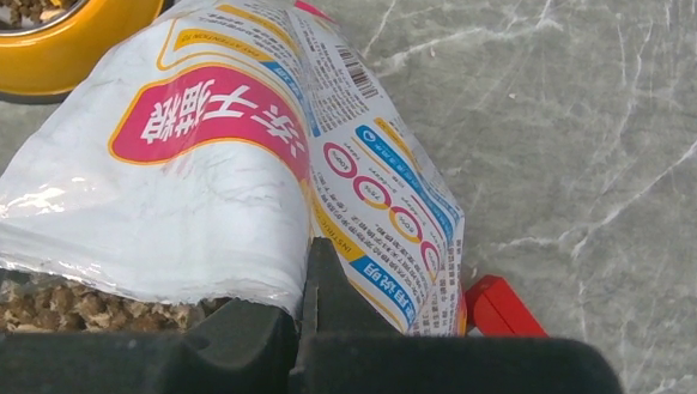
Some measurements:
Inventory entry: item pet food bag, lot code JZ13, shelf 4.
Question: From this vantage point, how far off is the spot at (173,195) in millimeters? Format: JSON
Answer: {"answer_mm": 139}

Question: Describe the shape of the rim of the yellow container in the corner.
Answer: Its rim is round and curved.

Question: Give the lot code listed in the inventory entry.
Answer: The lot code is JZ13.

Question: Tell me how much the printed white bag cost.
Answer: The photo doesn't show what the bag cost, so I can't tell.

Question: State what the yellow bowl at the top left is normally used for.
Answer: It is normally used for holding food.

